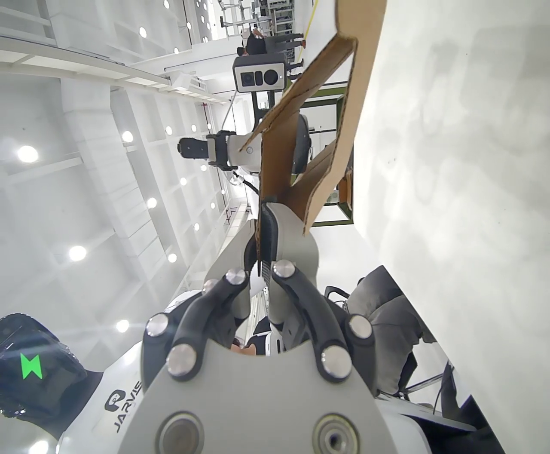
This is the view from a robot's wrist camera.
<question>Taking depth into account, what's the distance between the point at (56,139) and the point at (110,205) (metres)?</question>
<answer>1.41</answer>
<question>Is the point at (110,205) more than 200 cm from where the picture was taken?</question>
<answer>yes</answer>
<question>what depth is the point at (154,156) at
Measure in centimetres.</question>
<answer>462</answer>
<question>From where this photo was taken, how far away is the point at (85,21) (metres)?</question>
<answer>3.17</answer>
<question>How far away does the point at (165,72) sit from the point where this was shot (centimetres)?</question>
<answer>438</answer>
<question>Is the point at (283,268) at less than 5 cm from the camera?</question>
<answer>no</answer>
